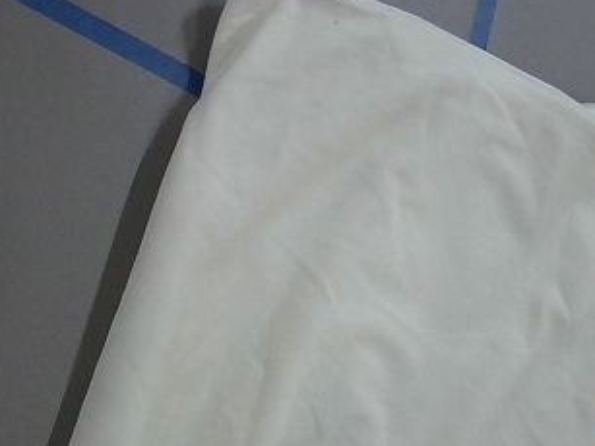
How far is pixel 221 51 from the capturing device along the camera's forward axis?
34.2cm

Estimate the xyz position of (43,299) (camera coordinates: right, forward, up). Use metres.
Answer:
(-0.084, 0.294, -0.025)

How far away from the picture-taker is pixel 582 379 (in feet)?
1.315

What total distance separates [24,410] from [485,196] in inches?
8.26

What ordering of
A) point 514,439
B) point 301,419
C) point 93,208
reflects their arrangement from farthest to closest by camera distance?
point 514,439
point 301,419
point 93,208

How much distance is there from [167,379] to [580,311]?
0.196 meters

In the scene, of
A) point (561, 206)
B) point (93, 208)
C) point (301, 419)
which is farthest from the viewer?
point (561, 206)

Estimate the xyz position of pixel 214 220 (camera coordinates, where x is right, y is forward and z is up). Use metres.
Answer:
(-0.031, 0.329, 0.001)

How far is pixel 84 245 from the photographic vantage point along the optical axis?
305mm

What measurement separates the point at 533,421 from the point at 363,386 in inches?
3.28

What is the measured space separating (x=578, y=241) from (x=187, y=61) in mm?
194

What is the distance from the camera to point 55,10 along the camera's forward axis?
12.53 inches

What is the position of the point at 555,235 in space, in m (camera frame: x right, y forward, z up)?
(0.112, 0.407, -0.005)

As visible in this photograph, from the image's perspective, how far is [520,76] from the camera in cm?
39.4

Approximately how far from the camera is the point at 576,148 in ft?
1.342

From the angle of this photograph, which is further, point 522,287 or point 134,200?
point 522,287

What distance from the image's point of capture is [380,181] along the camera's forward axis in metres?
0.373

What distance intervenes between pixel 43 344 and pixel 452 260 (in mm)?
173

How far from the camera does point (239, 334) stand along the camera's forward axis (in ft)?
1.065

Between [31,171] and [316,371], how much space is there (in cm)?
12.7

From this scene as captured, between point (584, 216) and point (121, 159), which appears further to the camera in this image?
point (584, 216)

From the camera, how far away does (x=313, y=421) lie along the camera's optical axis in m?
0.332
